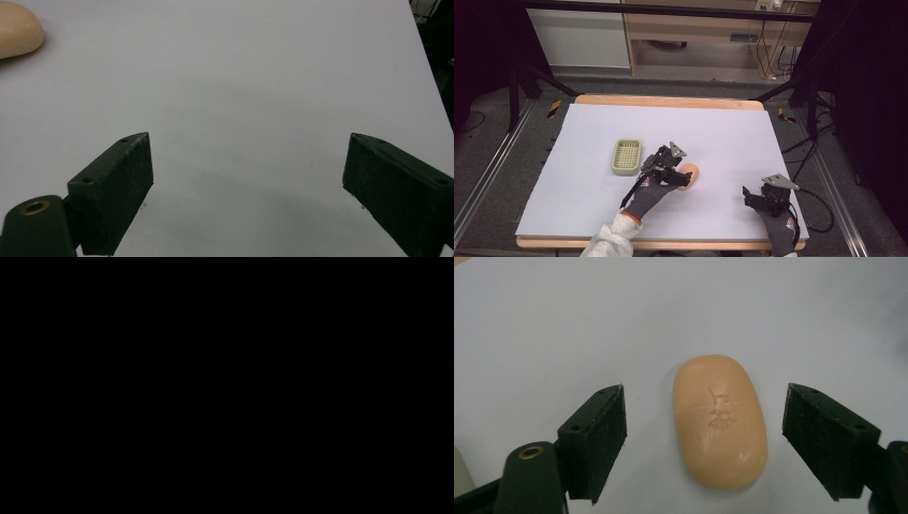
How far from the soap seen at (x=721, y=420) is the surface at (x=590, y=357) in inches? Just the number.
4.8

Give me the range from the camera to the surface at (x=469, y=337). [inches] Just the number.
8.2

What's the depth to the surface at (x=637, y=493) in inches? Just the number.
5.9

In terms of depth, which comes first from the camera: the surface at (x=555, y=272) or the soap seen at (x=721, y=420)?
soap seen at (x=721, y=420)

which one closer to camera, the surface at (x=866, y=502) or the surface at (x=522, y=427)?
surface at (x=866, y=502)

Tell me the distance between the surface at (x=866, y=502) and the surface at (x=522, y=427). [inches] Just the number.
9.2

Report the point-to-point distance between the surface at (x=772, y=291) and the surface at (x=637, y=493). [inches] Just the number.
8.2

